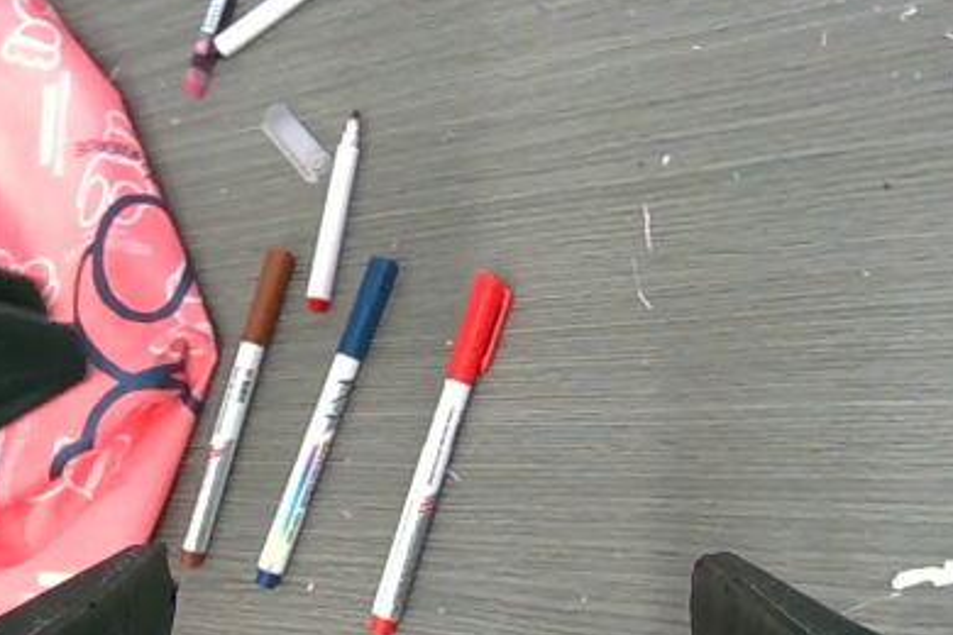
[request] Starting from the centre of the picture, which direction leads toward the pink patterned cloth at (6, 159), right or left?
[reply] Left.
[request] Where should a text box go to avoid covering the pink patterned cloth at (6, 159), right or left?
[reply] Right.
